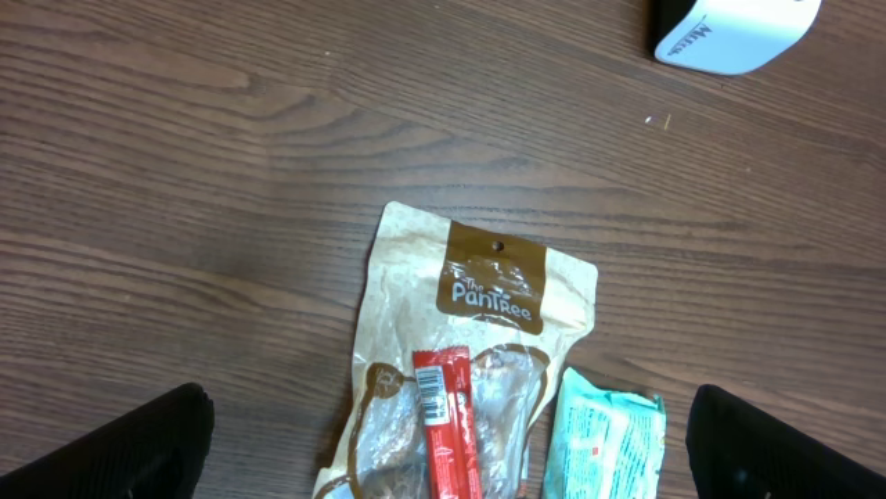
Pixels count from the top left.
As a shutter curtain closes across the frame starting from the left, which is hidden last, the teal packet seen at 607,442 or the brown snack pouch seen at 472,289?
The teal packet
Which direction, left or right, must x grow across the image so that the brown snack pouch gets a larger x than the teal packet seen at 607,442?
Left
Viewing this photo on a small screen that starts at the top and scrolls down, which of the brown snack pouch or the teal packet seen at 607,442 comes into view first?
The brown snack pouch
